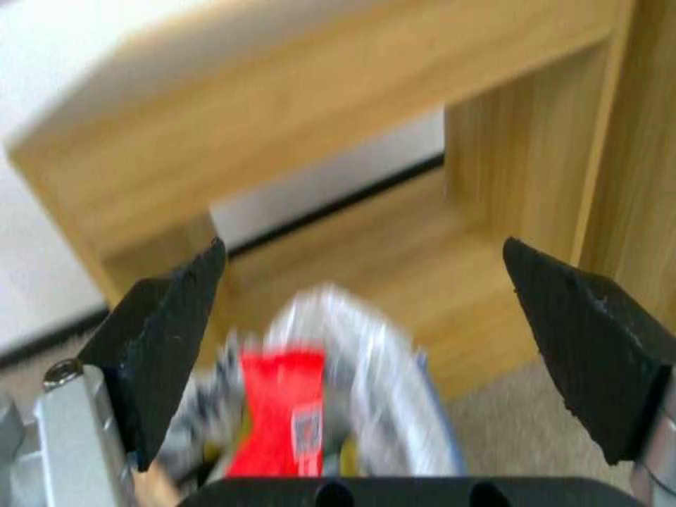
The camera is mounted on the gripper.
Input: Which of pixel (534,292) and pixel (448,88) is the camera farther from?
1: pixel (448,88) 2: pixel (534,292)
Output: 1
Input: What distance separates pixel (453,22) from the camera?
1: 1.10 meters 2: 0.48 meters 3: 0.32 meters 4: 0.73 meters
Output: 3
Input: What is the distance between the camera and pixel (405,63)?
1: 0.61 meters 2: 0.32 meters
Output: 2
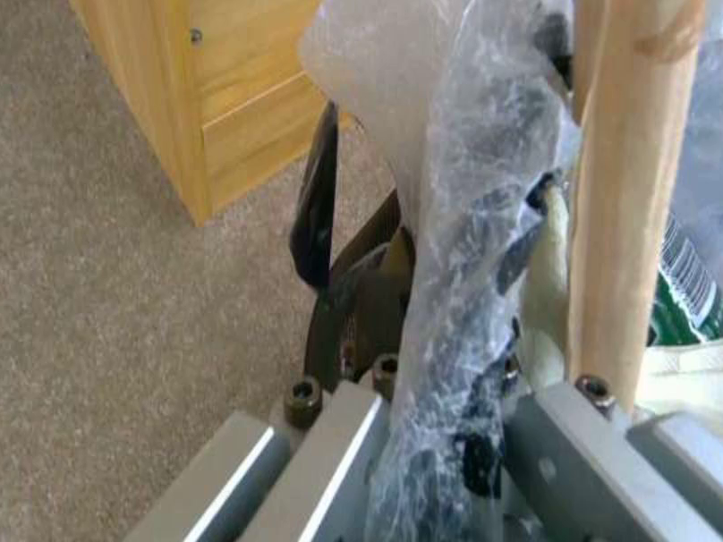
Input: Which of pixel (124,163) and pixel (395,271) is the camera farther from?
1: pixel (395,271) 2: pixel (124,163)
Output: 2
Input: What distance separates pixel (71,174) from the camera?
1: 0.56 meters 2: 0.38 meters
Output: 2
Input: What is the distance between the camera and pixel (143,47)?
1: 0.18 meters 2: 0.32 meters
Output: 2
